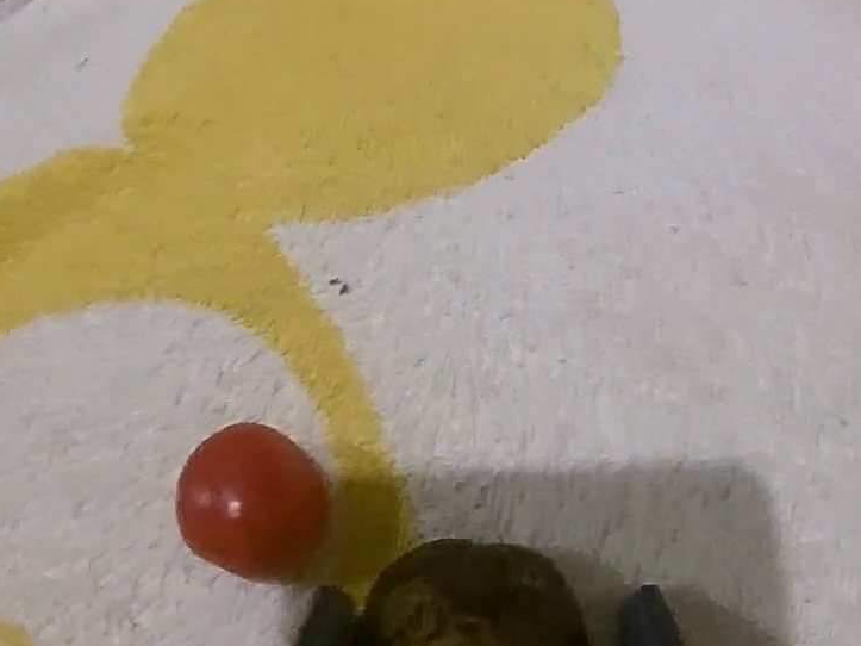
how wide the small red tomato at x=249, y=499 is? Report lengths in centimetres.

Approx. 2.8 cm.

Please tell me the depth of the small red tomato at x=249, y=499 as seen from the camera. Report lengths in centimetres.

Approx. 12.0 cm.

